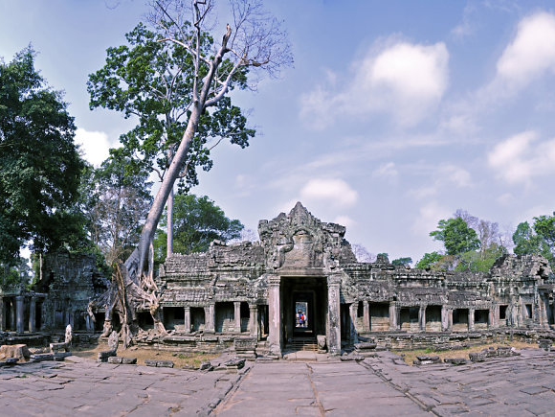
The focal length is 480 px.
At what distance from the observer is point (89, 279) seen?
961 inches

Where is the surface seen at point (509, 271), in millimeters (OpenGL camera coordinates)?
(11850, -3218, -23948)

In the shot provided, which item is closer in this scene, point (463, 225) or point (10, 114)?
point (10, 114)

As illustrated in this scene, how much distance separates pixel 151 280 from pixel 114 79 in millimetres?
11160

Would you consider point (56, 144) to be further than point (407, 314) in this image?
Yes

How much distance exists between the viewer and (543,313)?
23.4m

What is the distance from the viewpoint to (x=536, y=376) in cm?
1051

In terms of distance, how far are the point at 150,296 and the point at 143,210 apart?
21334mm

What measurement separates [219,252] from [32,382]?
40.0 feet

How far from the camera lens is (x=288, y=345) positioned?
1682 centimetres

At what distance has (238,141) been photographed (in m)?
28.1

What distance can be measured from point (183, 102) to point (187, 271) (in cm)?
1059

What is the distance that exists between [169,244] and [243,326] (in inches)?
344

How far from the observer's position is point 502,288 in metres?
23.4

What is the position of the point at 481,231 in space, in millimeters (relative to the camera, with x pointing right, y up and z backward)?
(23462, -2626, -54012)

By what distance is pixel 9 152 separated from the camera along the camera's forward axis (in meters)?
24.6

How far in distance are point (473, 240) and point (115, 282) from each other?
4489 cm

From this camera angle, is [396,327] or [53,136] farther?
[53,136]

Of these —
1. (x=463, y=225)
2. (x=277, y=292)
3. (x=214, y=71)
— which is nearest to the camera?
(x=277, y=292)

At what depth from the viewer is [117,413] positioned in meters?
8.00

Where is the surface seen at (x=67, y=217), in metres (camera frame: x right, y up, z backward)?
(-11.11, -0.45, -26.24)

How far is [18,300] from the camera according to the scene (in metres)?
22.5

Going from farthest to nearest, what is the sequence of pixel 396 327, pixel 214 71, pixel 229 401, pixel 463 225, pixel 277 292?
pixel 463 225
pixel 214 71
pixel 396 327
pixel 277 292
pixel 229 401
